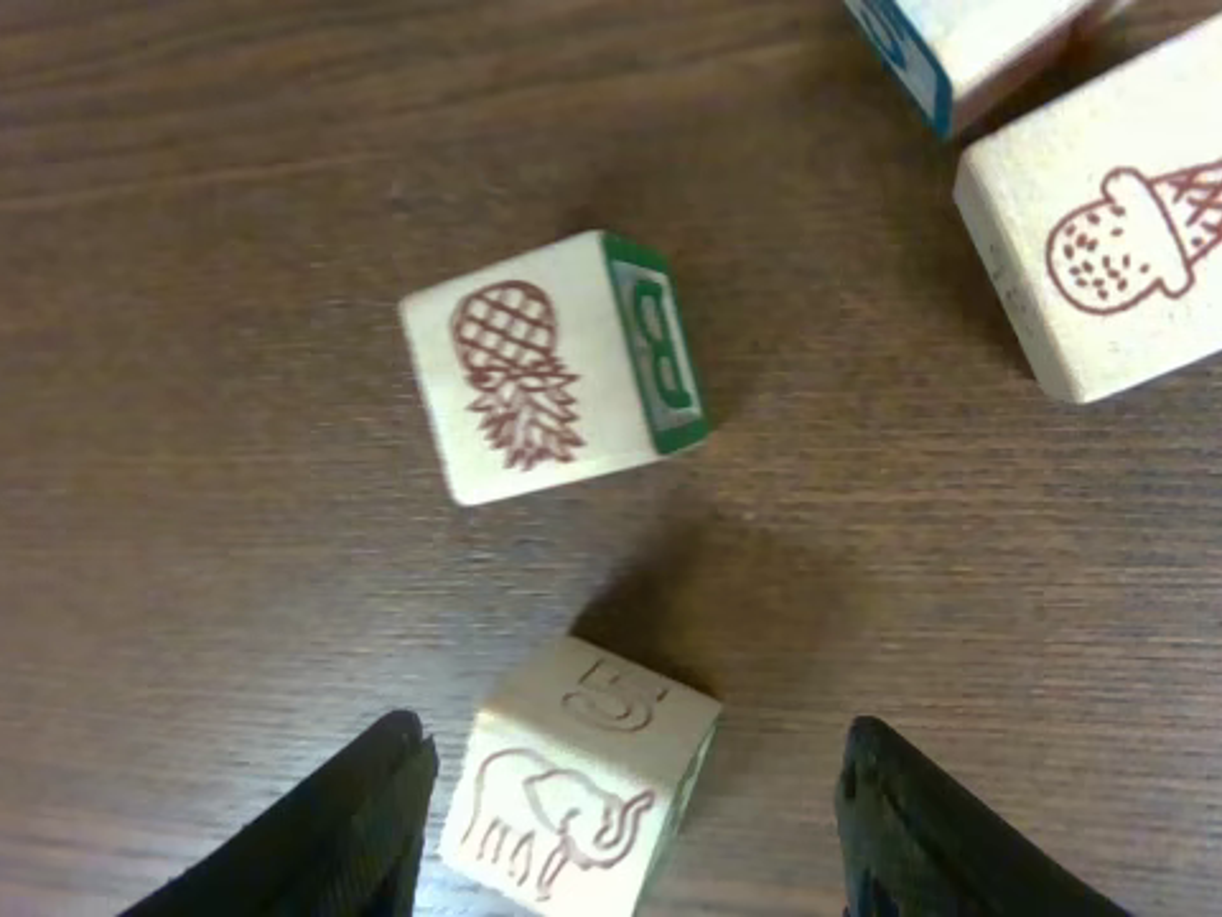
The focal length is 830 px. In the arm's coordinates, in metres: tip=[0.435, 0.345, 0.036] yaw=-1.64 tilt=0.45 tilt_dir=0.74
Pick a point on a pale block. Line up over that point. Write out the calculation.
Pale block: at (1164, 207)
Going straight down, the gripper lands at: (718, 635)
Gap right in the image ≈ 0.052 m
Gap up in the image ≈ 0.062 m
Image right, in the arm's axes = (cos(yaw), sin(yaw)) = (cos(-1.64), sin(-1.64)) = (-0.069, -0.998)
Image up, in the arm's axes = (-sin(yaw), cos(yaw)) = (0.998, -0.069)
Move = gap right × image right + gap up × image up = 0.052 × (-0.069, -0.998) + 0.062 × (0.998, -0.069) = (0.058, -0.056) m
Target = tip + move = (0.435, 0.345) + (0.058, -0.056) = (0.493, 0.289) m
Distance to move = √(0.058² + (-0.056)²) = 0.081 m
Lined up before the move (within 0.02 m)? 0.081 ≥ 0.02, so no
